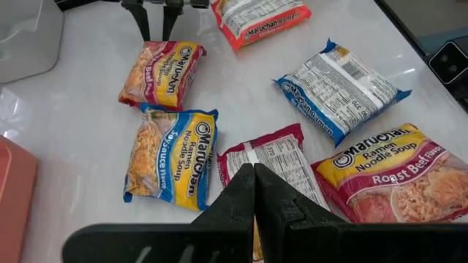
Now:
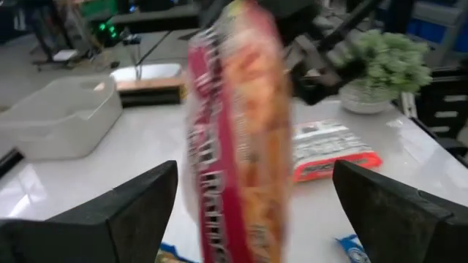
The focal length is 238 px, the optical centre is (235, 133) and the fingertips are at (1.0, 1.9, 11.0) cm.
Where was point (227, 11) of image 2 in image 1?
out of view
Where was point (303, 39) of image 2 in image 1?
out of view
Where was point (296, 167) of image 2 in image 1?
[241, 32]
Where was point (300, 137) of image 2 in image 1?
[242, 4]
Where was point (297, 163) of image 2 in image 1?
[241, 28]
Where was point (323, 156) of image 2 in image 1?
[262, 18]
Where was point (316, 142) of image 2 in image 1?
[255, 6]
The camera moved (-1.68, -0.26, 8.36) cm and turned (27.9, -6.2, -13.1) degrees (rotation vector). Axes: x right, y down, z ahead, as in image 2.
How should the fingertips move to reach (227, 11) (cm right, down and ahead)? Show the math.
Match in image 1: out of view, so can't triangulate
Depth by eye ≈ 10.1 cm
Right of the camera = (x - centre x) × depth / focal length = (227 - 235) × 10.1 / 238 = -0.3 cm
Down from the camera = (y - centre y) × depth / focal length = (11 - 133) × 10.1 / 238 = -5.2 cm
Offset = (right, down, depth) - fingertips = (-0.3, -5.2, 10.1) - (1.0, 1.9, 11.0) = (-1.3, -7.1, -0.9) cm
Between the fingers? no
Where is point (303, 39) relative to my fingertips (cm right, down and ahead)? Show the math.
Match in image 1: out of view, so can't triangulate
Depth by eye ≈ 17.5 cm
Right of the camera = (x - centre x) × depth / focal length = (303 - 235) × 17.5 / 238 = 5.0 cm
Down from the camera = (y - centre y) × depth / focal length = (39 - 133) × 17.5 / 238 = -6.9 cm
Offset = (right, down, depth) - fingertips = (5.0, -6.9, 17.5) - (1.0, 1.9, 11.0) = (4.0, -8.8, 6.5) cm
Between the fingers? no
